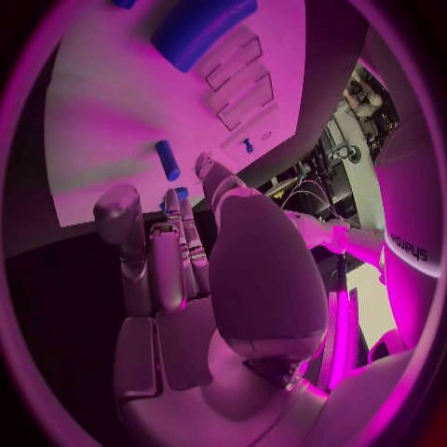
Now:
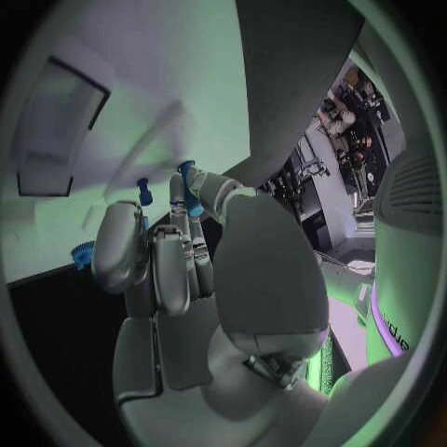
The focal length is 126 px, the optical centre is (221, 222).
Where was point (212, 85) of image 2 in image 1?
[288, 95]
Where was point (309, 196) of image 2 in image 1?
[340, 179]
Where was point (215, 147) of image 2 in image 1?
[280, 125]
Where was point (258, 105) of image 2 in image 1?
[303, 103]
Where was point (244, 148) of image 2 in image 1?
[292, 127]
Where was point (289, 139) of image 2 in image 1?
[319, 120]
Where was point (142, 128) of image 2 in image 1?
[260, 110]
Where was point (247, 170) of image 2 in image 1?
[290, 145]
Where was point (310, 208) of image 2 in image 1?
[341, 191]
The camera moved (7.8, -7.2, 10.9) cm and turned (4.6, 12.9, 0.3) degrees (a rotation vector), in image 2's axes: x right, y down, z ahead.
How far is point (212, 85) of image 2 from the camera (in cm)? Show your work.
In image 1: (288, 95)
Lens distortion: too large to triangulate
Depth by eye ≈ 7.0 cm
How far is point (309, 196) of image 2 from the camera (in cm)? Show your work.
In image 1: (340, 179)
Lens distortion: too large to triangulate
Depth by eye ≈ 137.0 cm
